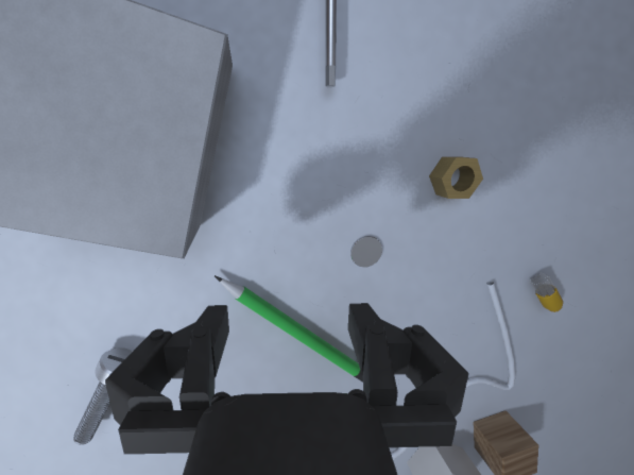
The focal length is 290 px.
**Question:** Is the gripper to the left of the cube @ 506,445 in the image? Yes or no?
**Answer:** yes

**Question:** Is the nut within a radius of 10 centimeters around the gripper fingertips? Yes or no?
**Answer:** no

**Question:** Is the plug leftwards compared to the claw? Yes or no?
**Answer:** no

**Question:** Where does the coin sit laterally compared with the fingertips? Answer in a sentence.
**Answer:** The sideways correction needed to align the end effector with the coin is 5.3 centimeters right.

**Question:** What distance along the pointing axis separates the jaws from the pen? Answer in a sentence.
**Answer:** Depth-wise, along the approach, the pen lies in front of the fingers by 6.0 centimeters.

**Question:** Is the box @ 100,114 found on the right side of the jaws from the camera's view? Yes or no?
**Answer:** no

